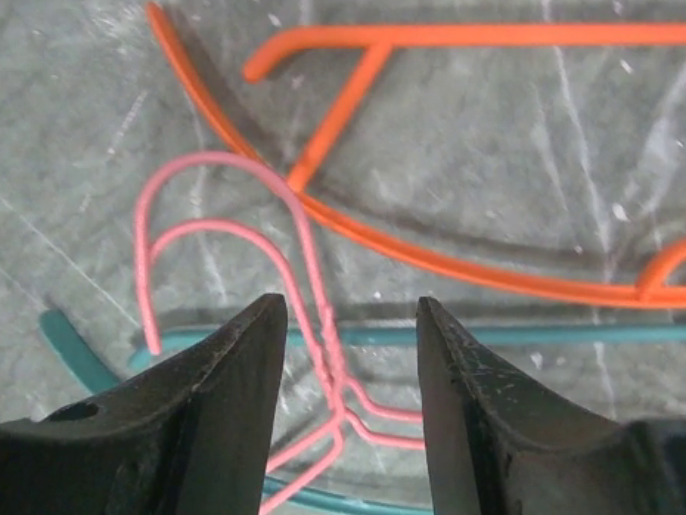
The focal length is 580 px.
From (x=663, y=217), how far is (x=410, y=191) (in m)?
0.096

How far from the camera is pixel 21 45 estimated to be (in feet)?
0.633

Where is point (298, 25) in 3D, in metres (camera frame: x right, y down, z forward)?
(-0.014, -0.076, 0.188)

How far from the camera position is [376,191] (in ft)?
0.684

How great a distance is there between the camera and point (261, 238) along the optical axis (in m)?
0.212

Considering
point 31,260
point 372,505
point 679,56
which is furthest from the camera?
point 372,505

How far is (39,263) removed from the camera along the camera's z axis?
0.223 meters

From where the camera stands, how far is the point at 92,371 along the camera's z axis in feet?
0.775

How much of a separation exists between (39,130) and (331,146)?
101 millimetres

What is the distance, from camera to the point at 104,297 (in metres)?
0.227

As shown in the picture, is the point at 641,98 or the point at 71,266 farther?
the point at 71,266

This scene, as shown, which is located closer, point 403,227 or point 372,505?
point 403,227

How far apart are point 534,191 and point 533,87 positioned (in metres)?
0.037

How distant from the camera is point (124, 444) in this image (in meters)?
0.063

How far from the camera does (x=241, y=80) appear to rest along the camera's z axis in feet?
0.640

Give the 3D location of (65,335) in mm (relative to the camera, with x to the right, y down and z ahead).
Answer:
(-108, 30, 231)

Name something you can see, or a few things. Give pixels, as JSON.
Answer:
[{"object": "orange hanger", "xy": [493, 33]}]

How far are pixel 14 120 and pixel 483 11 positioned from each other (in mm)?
164
